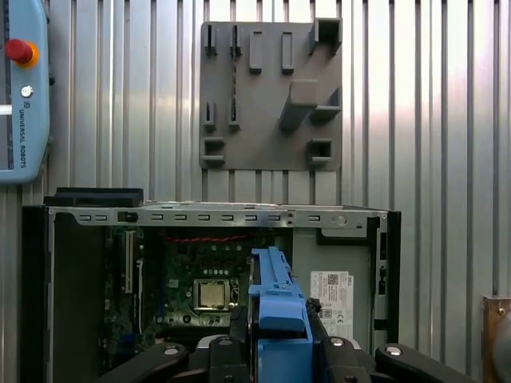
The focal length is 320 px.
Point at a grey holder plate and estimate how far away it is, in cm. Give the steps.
Location: (281, 124)
Edges: (270, 23), (270, 169)
Apparent span = 169 − 23 = 146 px
Real span ≈ 21.3 cm
Distance from the camera = focal length × real span / apparent span = 320 × 21.3 / 146 = 46.7 cm
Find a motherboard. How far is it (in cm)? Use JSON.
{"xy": [176, 282], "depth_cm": 45.0}
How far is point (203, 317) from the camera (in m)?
0.450
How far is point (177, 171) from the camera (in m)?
0.466
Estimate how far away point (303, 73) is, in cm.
46.0
